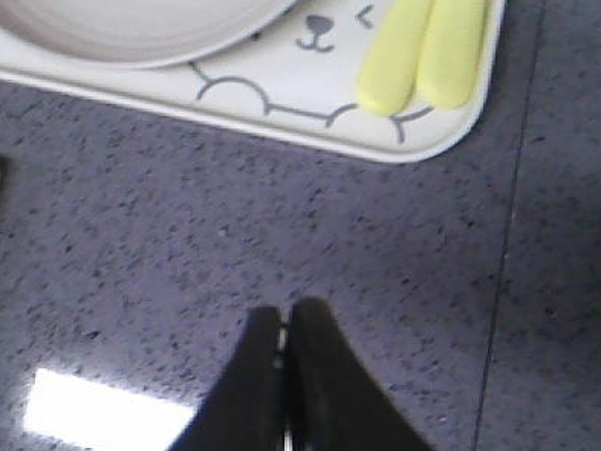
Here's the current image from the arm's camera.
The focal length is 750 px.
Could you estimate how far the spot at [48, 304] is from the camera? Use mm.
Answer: 316 mm
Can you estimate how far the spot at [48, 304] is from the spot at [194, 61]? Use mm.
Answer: 118 mm
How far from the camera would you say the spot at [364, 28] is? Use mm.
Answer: 305 mm
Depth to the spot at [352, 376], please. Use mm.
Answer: 91 mm
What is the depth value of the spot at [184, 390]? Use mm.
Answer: 305 mm
